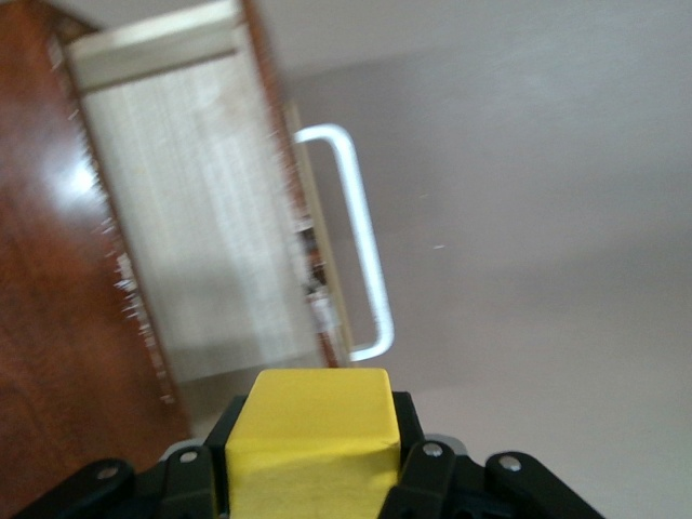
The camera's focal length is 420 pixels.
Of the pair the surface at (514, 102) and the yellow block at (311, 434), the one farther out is the surface at (514, 102).
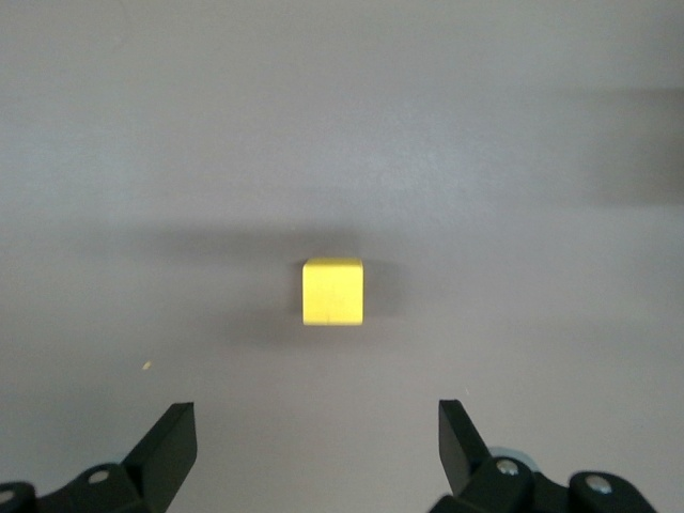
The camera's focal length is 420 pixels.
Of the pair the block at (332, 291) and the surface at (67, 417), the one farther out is the surface at (67, 417).
